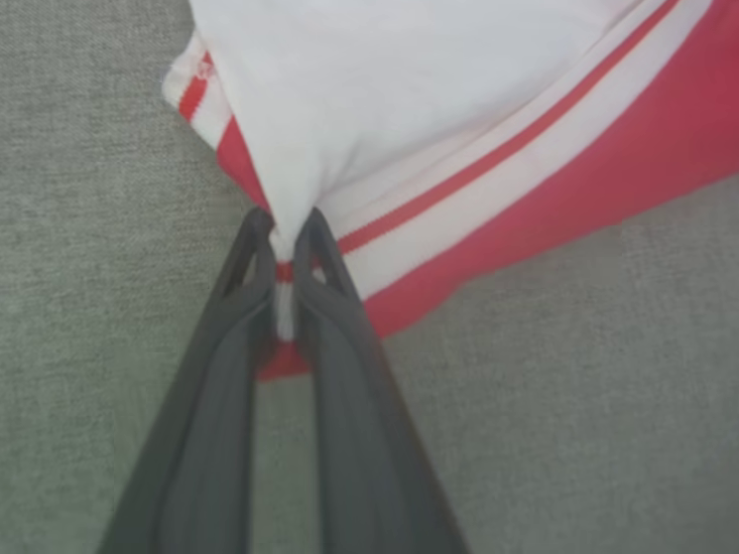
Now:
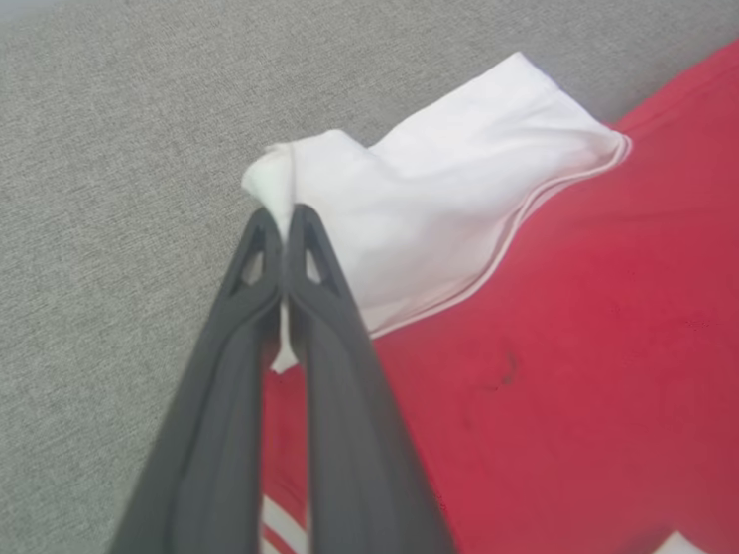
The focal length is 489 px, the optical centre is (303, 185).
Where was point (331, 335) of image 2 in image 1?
on the gripper
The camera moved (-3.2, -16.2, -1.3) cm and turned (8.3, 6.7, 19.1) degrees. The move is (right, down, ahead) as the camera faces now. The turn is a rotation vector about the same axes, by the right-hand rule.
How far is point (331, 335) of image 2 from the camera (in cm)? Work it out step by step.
In image 1: it moves with the camera, so can't triangulate
Depth by eye ~ 7.2 cm
